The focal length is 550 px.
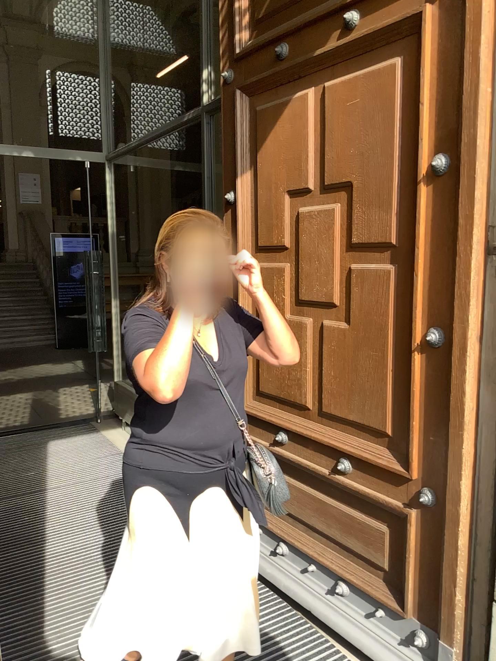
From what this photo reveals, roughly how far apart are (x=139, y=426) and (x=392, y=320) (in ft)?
2.93

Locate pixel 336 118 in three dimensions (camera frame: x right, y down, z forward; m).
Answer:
(0.32, -0.73, 1.98)

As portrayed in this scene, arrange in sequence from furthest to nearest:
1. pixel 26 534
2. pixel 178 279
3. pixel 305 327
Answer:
pixel 26 534 → pixel 305 327 → pixel 178 279

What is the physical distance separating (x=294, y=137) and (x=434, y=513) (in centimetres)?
146

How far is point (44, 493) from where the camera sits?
11.3ft

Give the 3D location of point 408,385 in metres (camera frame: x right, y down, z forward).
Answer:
(0.53, 0.20, 1.81)

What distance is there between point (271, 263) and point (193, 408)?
105 cm

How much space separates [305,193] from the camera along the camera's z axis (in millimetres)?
2160

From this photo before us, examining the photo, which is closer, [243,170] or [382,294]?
[382,294]

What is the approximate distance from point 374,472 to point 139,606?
0.92 meters

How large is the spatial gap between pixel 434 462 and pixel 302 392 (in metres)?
0.65

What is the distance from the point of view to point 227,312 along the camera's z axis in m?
1.64

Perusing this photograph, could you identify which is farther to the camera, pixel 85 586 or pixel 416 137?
pixel 85 586

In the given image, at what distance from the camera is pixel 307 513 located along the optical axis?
2.29 meters

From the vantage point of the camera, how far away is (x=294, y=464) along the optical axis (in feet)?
7.71

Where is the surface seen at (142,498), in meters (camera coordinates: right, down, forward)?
(-0.28, 0.47, 1.49)

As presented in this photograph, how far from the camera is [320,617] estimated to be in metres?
2.18

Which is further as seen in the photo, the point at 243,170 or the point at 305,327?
the point at 243,170

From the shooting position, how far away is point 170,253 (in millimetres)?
1423

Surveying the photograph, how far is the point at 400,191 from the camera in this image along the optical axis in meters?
1.76

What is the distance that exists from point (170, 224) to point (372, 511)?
4.19ft

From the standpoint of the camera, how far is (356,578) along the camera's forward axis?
2.07m

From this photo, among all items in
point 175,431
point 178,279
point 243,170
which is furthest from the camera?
point 243,170
